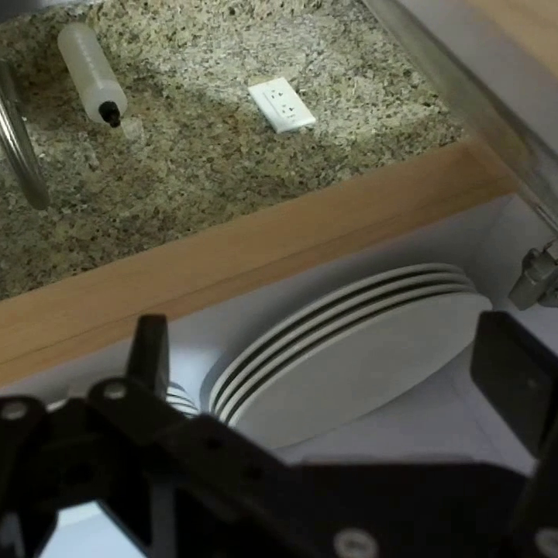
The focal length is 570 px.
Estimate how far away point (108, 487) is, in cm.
11.6
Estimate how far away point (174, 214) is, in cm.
79.0
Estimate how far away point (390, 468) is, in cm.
9.6
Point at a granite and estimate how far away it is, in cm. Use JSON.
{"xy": [155, 179], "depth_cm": 82.4}
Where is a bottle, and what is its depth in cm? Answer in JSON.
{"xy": [100, 90], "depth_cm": 80.4}
